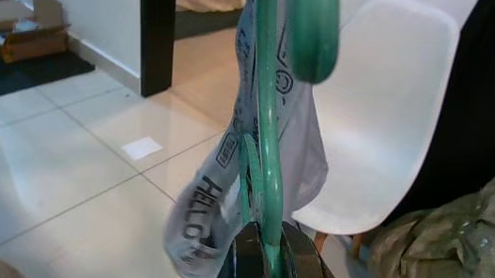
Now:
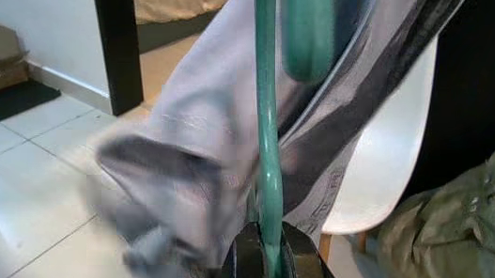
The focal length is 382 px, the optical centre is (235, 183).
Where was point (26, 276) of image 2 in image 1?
[43, 232]
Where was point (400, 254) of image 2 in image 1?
[388, 264]
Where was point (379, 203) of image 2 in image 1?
[374, 211]
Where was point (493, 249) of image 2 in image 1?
[471, 270]
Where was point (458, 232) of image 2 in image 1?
[444, 251]
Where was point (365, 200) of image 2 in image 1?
[361, 208]
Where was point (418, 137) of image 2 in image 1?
[420, 158]
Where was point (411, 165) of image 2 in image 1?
[409, 183]
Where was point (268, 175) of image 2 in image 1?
moved
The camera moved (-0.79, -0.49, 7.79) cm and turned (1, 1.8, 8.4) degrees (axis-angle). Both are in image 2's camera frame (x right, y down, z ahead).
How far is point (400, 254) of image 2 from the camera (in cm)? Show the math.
In image 1: (388, 264)
Lens distortion: small
Corrected for the turn = (388, 264) rotated by (-1, -1.8, -8.4) degrees = (385, 248)
Parallax in x = 385 - 400 = -15 px
Pixels from centre = 385 - 235 = 150 px
Depth = (focal length · move right - pixels from centre · move ahead) / parallax = (382 · (-0.79) - 150 · 7.79) / (-15) = (-301.78 - 1168.5) / (-15) = -1470.28 / (-15) = 98.0 cm
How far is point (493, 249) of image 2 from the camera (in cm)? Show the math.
In image 1: (471, 270)
Lens distortion: small
Corrected for the turn = (471, 270) rotated by (-1, -1.8, -8.4) degrees = (466, 241)
Parallax in x = 466 - 493 = -27 px
Pixels from centre = 466 - 235 = 231 px
Depth = (focal length · move right - pixels from centre · move ahead) / parallax = (382 · (-0.79) - 231 · 7.79) / (-27) = (-301.78 - 1799.49) / (-27) = -2101.27 / (-27) = 77.8 cm
